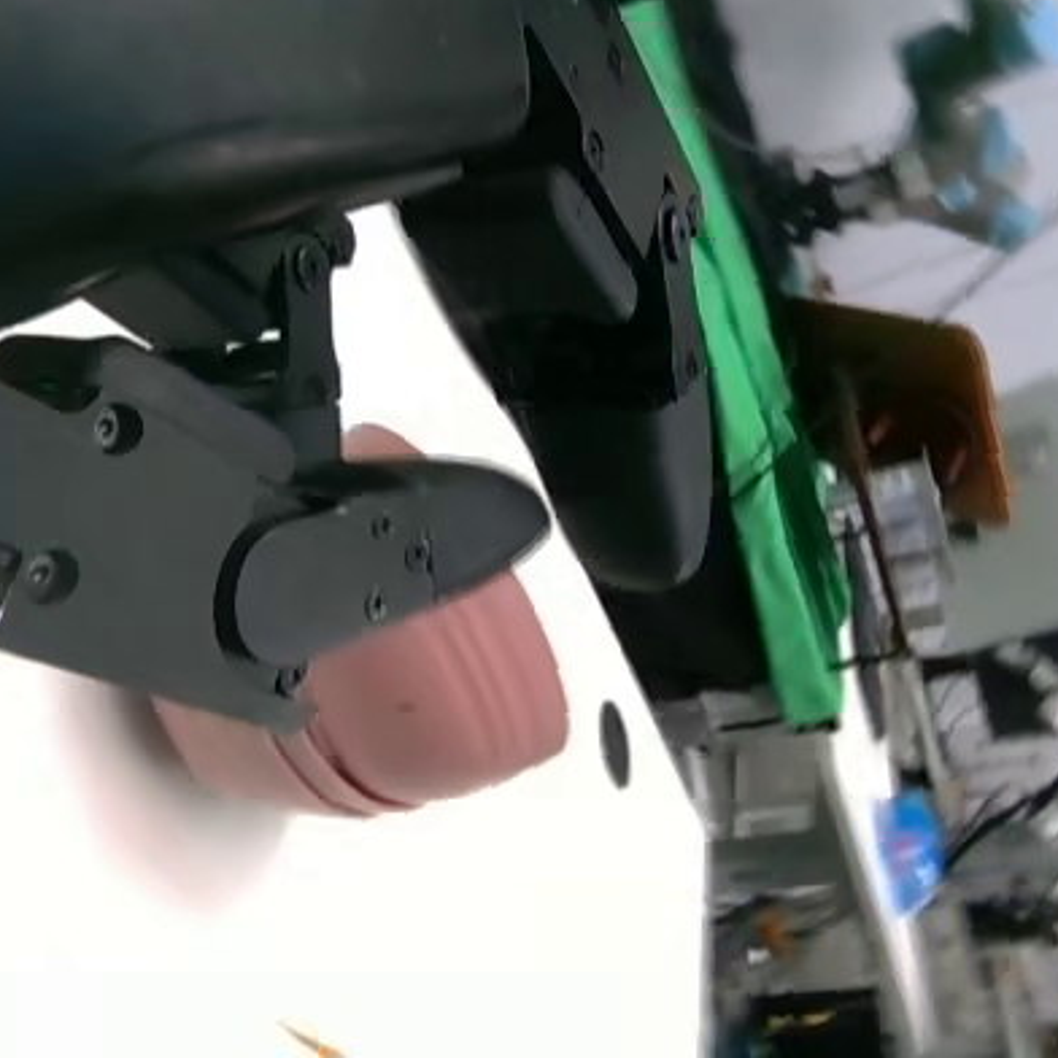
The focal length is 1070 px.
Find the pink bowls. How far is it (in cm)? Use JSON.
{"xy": [414, 708], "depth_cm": 28.2}
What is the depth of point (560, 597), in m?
0.71
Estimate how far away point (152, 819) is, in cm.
31.7
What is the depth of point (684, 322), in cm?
14.6
